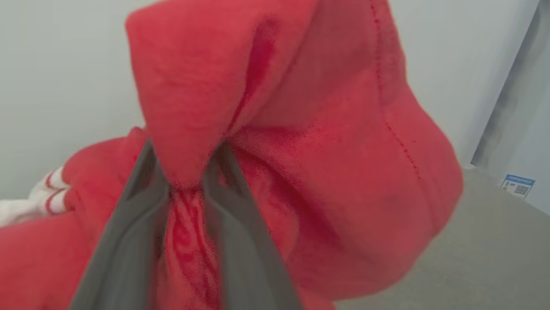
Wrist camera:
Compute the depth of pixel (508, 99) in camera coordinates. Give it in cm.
91.5 centimeters or so.
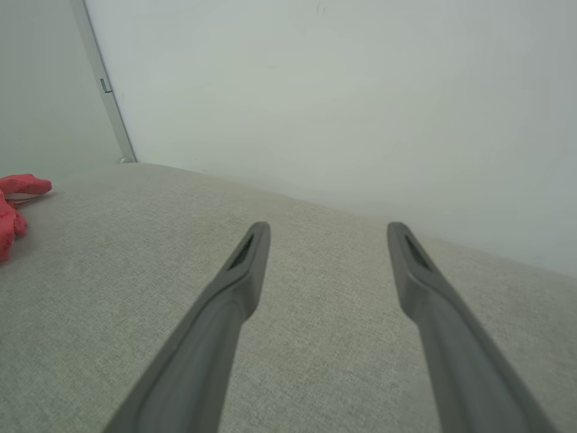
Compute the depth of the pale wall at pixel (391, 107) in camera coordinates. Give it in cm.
45.1 centimeters or so.
